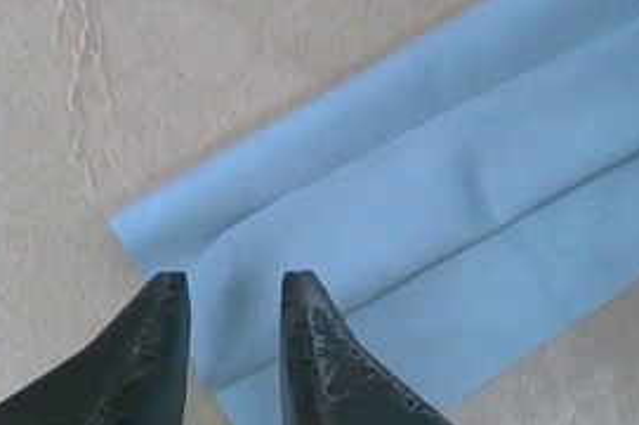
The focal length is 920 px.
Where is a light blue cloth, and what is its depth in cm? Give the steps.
Position in the image: (505, 171)
Edges: (402, 50), (565, 329)
Span in pixels = sqrt((565 - 402)^2 + (329 - 50)^2) = 323 px
True span: about 6.4 cm
Depth = focal length * true span / span in pixels = 920 * 6.4 / 323 = 18.2 cm
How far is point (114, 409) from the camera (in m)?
0.089
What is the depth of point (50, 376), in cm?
9.8
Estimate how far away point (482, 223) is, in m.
0.178
